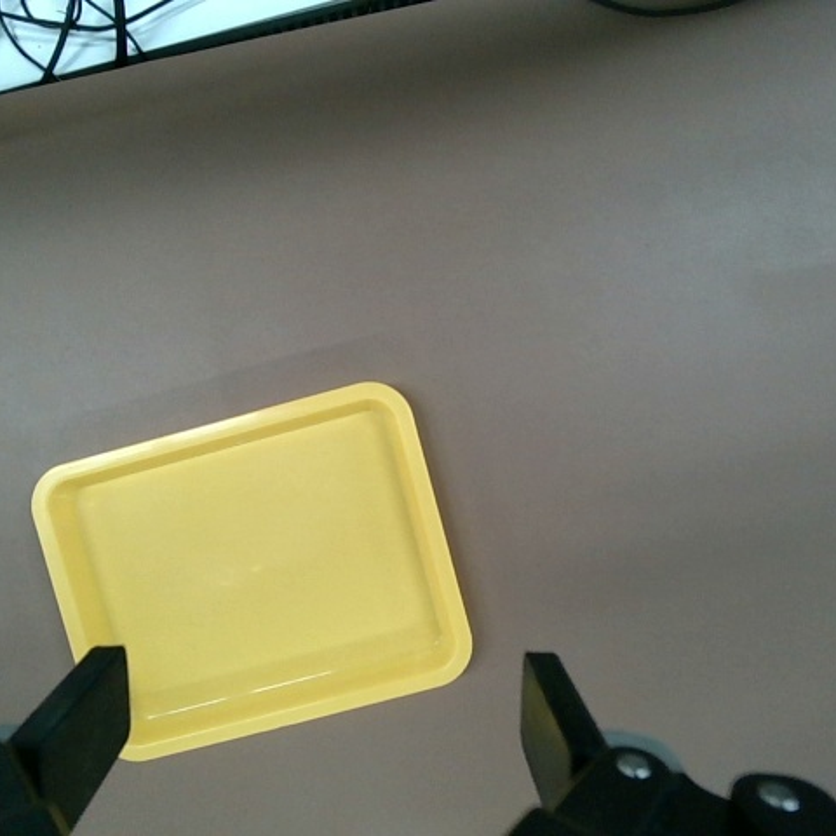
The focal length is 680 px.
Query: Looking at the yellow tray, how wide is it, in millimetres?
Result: around 331 millimeters
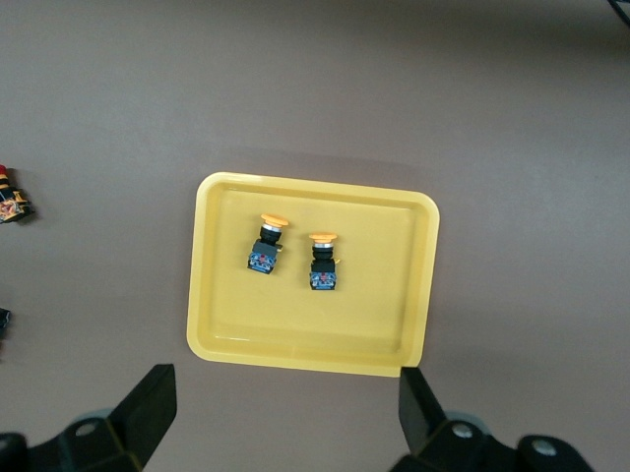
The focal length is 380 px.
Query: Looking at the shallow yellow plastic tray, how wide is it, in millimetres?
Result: around 331 millimeters
